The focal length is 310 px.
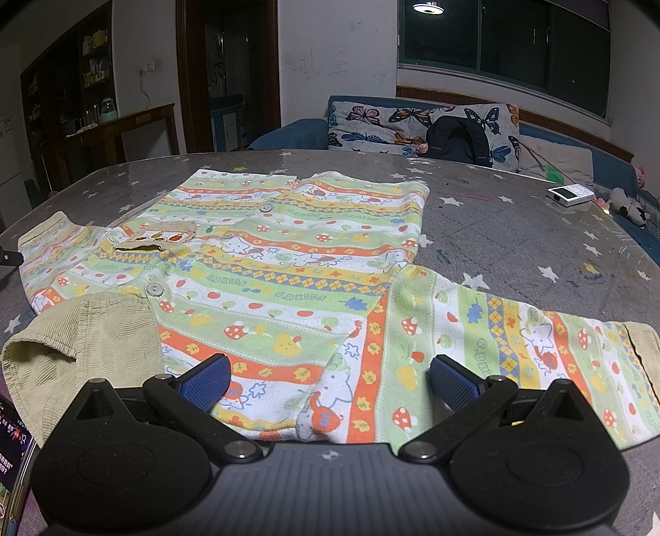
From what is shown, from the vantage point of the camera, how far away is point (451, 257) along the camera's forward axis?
24.5 centimetres

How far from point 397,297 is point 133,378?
0.16 m

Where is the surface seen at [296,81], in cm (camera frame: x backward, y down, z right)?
(-172.9, -138.2, -24.2)

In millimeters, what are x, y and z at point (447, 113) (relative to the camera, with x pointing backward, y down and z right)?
(-1439, -974, 647)

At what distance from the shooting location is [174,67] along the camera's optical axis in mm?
1735

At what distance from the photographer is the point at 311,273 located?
8.51 inches

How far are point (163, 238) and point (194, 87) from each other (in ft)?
8.05

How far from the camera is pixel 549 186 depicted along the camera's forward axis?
447mm

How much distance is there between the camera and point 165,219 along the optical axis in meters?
0.31

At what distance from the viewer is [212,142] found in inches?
92.87

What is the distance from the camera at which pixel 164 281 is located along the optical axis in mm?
205

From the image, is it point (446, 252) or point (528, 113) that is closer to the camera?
point (446, 252)

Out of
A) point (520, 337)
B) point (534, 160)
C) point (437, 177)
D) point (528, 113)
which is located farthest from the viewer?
point (528, 113)

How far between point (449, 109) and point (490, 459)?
1.86 metres

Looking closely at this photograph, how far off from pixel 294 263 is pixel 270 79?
209.5cm

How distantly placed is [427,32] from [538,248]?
260.4 cm

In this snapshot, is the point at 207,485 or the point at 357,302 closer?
the point at 207,485

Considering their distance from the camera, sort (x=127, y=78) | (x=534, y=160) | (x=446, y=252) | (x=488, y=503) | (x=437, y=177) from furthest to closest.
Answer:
(x=127, y=78), (x=534, y=160), (x=437, y=177), (x=446, y=252), (x=488, y=503)

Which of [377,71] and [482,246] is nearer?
[482,246]

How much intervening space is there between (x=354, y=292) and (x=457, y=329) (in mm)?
69

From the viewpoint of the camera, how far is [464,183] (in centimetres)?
40.2

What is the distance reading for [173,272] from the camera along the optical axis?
216 millimetres

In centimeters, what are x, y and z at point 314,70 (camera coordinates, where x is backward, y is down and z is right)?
(-165.8, -142.7, -11.9)
